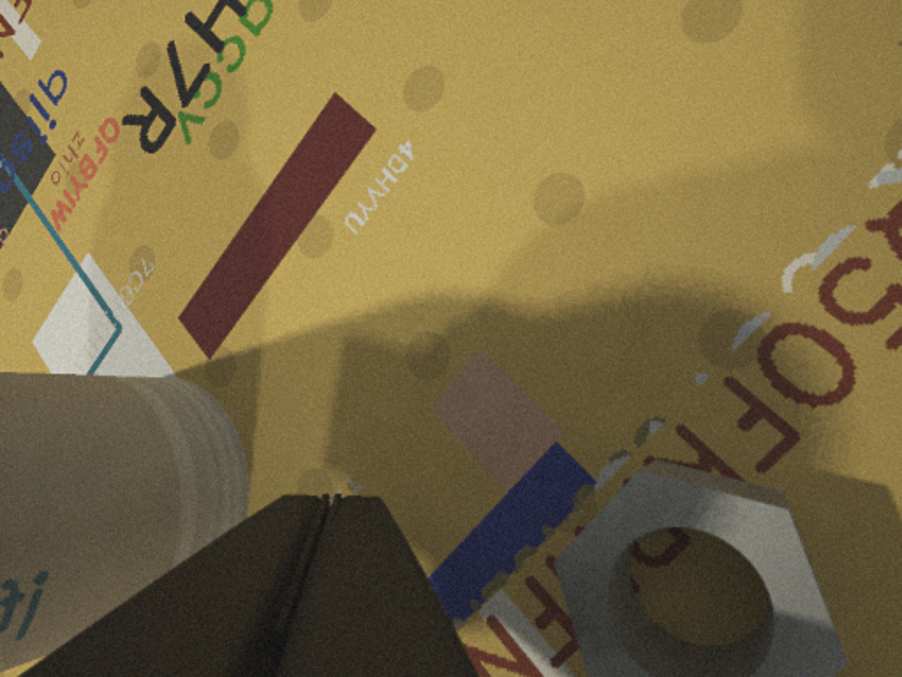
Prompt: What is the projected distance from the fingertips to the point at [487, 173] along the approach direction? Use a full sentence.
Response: Along the tool axis, the point at [487, 173] sits beyond the tool tip by 2.1 cm.

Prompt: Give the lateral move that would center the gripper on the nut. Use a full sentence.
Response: To be in line with the nut, the fingertips should slide 4.6 cm to the right.

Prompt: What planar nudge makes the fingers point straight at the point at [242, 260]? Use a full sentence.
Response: In the plane at right angles to the fingers, the tool must move to align with the point at [242, 260] by 2.2 cm to the left and 3.0 cm up.

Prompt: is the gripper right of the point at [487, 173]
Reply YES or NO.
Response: NO.

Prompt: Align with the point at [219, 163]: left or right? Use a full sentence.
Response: Measured against the claw, the point at [219, 163] lies left.

